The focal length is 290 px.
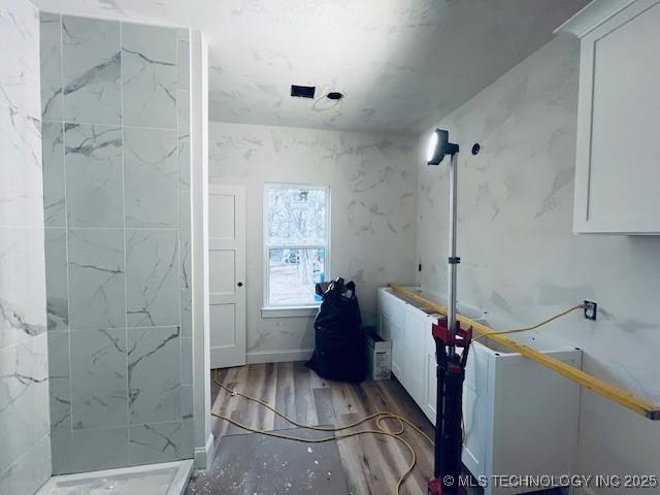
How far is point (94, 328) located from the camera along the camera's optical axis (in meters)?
1.52

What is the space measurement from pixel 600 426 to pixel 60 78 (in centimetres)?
313

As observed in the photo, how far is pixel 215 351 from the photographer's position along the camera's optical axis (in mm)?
2898

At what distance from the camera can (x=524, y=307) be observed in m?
1.81

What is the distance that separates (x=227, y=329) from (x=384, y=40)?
8.92 ft

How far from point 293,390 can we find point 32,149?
234 cm

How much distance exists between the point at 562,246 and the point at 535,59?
1.11 metres

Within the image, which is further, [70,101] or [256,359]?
[256,359]

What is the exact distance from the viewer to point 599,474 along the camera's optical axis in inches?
54.6

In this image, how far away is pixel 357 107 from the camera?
250cm

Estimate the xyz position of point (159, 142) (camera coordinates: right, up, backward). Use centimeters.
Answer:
(-90, 55, -154)

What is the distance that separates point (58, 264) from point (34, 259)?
9 cm

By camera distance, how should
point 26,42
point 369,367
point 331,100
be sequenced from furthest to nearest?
1. point 369,367
2. point 331,100
3. point 26,42

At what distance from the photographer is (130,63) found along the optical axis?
1496 mm

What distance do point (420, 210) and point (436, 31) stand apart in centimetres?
185

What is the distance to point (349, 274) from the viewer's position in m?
3.17

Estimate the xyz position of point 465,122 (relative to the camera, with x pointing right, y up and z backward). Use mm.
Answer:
(1106, 1021, -2373)

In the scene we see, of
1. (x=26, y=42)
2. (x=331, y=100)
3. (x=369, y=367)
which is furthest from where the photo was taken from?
(x=369, y=367)

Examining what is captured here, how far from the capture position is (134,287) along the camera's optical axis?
5.08 feet

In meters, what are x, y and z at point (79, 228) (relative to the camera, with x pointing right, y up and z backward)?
(-1.28, 0.10, -1.49)

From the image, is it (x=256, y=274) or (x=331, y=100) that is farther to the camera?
(x=256, y=274)

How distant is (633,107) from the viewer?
3.29ft
